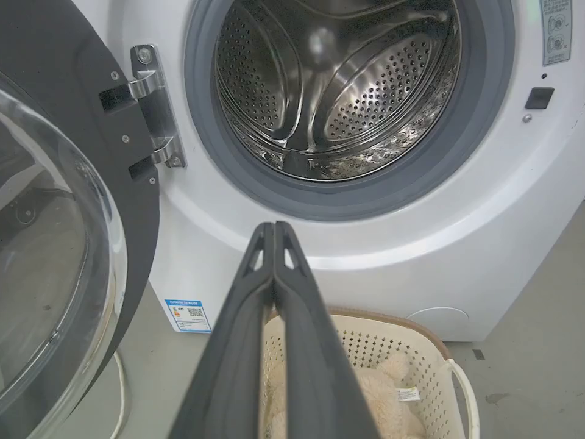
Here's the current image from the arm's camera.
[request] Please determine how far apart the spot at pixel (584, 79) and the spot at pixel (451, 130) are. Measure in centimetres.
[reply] About 12.4 centimetres.
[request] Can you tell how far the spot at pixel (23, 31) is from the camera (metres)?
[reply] 0.182 metres, roughly.
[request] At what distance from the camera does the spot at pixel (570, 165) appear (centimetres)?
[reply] It's roughly 33.3 centimetres from the lens.
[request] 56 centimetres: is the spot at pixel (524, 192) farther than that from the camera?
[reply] no
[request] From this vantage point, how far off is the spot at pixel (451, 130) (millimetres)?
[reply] Somewhere near 357 millimetres.
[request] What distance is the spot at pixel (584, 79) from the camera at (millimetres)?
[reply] Close to 285 millimetres.
